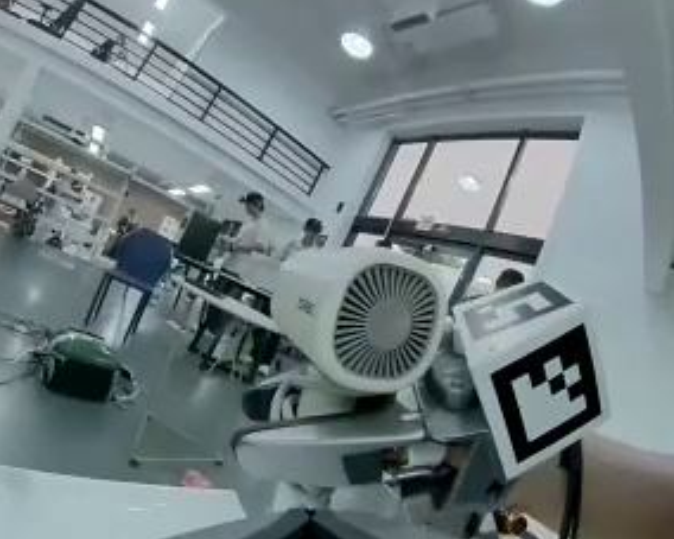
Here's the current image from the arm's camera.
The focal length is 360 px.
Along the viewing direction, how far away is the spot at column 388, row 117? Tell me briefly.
Depth: 19.9ft.
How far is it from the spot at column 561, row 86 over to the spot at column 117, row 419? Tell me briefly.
That's roughly 17.3ft.
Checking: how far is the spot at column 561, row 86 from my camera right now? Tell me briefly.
Around 12.7ft.
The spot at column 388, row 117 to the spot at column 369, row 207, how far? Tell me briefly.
The distance is about 5.2ft.
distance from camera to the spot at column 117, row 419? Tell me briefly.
That's 4.0ft.
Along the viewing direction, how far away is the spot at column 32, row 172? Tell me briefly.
Estimated at 12.2ft.
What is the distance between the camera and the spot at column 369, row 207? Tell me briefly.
Roughly 19.9ft.
